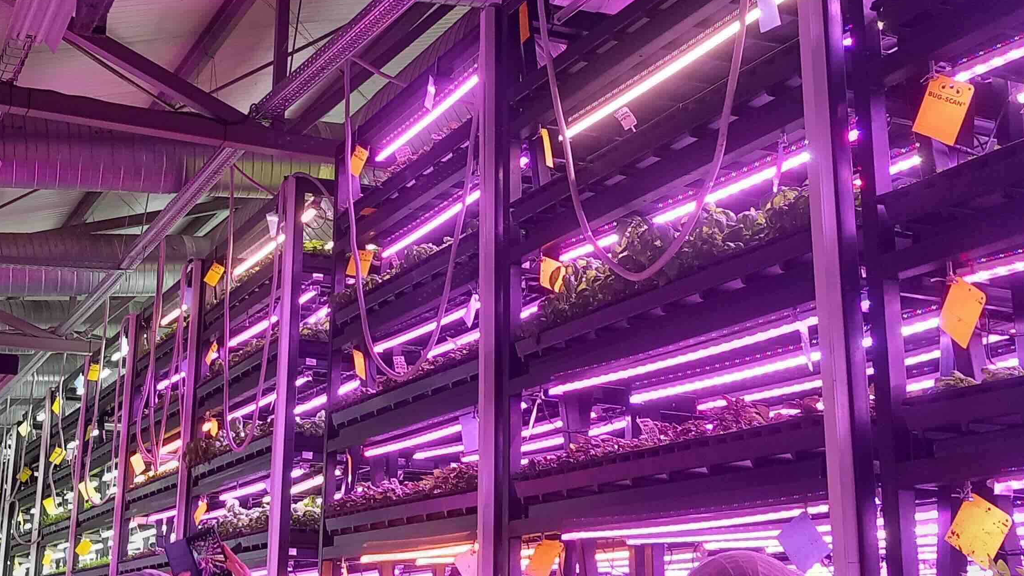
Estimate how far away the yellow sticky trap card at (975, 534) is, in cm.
393.2
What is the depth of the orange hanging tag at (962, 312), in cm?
416.4
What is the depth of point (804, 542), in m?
4.445
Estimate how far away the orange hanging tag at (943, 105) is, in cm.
423.4
